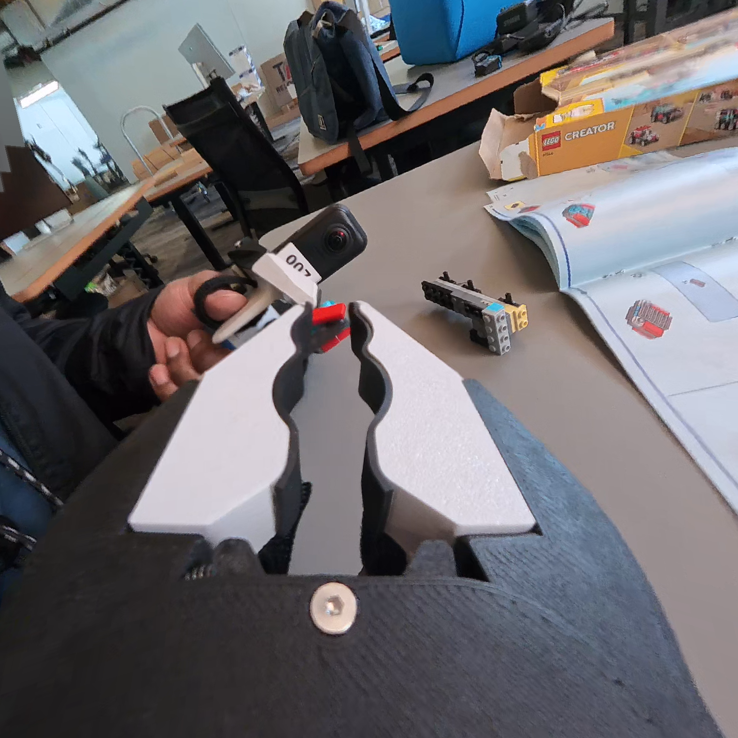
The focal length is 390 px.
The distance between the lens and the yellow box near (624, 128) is 0.34 m.
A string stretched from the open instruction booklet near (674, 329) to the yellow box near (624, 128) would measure 0.23 m.
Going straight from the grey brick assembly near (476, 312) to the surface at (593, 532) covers 0.19 m.
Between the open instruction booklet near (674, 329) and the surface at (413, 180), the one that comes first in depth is the open instruction booklet near (674, 329).
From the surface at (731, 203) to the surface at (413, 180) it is 0.34 m.
